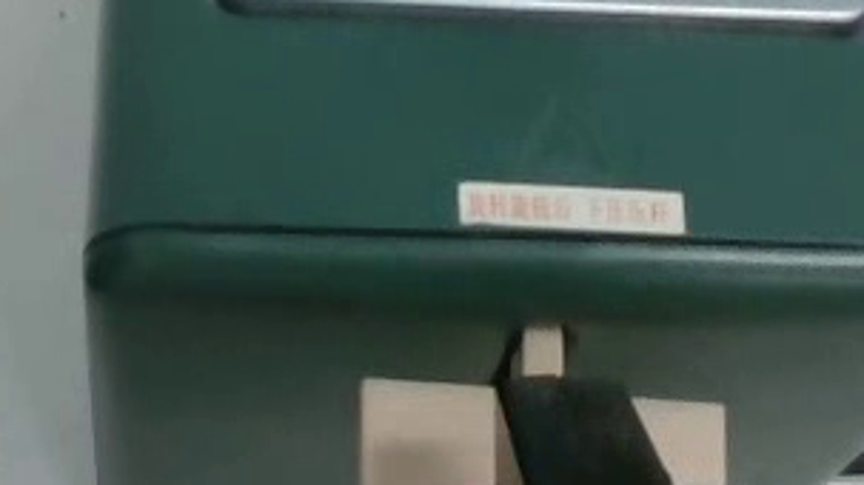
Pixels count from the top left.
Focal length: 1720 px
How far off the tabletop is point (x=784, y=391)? 12.5cm
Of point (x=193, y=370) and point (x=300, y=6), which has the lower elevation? Point (x=193, y=370)
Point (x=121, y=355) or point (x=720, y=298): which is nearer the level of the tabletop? Point (x=121, y=355)
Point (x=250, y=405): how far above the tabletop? 11.3cm
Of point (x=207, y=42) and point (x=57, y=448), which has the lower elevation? Point (x=57, y=448)
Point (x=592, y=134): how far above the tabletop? 16.0cm
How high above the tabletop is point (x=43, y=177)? 0.0cm
